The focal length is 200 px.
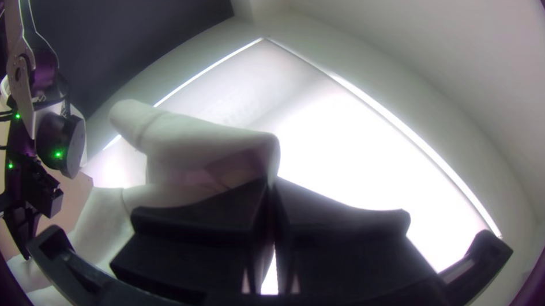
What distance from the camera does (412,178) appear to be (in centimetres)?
64.8

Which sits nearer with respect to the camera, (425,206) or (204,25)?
(425,206)

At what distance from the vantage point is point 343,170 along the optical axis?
72.0 cm

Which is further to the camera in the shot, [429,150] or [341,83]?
[341,83]

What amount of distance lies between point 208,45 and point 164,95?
0.503 metres

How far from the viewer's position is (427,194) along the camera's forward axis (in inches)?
23.85

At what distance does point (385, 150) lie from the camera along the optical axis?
0.721 meters

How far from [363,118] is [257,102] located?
0.498 meters

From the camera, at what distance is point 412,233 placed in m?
0.560

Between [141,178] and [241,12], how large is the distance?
1438 mm

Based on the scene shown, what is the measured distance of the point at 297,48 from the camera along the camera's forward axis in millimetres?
1064

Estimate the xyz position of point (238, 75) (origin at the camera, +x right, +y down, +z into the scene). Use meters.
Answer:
(-0.190, -0.426, 1.030)

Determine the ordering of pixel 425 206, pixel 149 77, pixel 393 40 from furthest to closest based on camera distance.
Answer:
1. pixel 149 77
2. pixel 393 40
3. pixel 425 206

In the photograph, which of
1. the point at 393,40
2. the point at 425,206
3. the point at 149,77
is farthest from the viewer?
the point at 149,77

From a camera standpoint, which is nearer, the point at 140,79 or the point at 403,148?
the point at 403,148

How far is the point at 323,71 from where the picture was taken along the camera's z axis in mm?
948

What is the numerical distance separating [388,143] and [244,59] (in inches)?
36.34

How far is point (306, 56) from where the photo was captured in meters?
1.017

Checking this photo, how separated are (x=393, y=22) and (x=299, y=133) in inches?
32.10

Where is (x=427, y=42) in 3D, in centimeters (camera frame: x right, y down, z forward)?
(79.5, -52.7, 65.0)

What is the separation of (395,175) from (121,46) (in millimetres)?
1850

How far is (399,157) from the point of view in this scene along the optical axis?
696 mm

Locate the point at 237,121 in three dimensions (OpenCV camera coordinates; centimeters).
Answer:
(-16.1, -14.1, 88.8)
